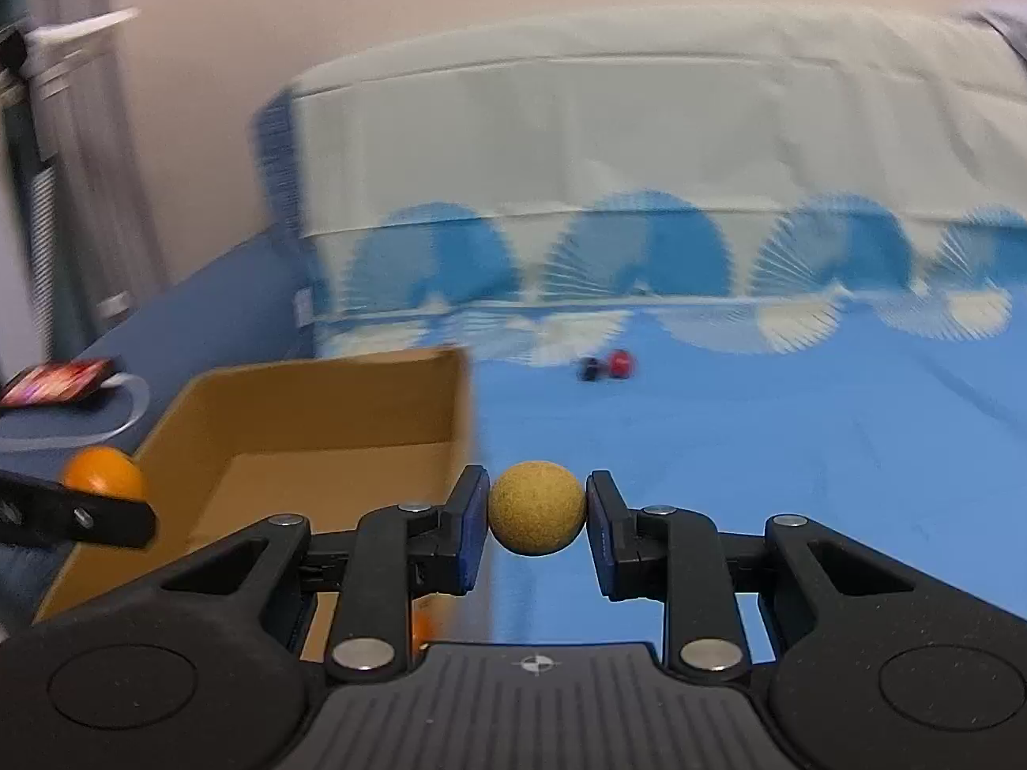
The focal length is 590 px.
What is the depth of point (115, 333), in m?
0.579
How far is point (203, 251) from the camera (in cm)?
110.5
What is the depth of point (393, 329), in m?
0.866
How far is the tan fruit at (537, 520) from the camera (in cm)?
13.7
